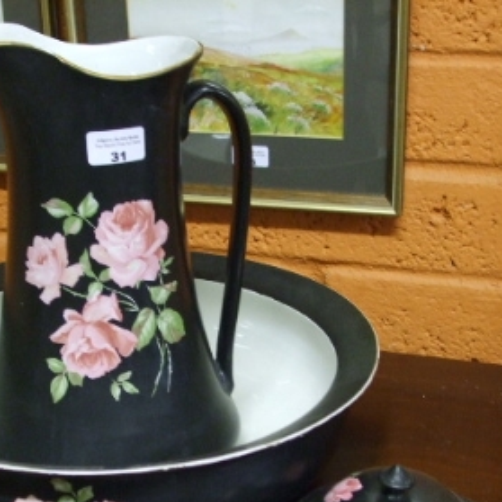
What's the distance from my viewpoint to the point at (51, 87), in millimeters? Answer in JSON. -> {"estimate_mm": 1031}
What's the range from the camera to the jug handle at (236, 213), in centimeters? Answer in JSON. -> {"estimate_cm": 112.9}
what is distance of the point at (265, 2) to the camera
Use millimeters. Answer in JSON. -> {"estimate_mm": 1293}
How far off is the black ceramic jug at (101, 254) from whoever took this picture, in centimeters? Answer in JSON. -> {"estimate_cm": 107.1}
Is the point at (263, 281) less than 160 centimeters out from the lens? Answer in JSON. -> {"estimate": true}
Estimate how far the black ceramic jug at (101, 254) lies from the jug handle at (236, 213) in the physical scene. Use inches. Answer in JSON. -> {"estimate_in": 4.4}
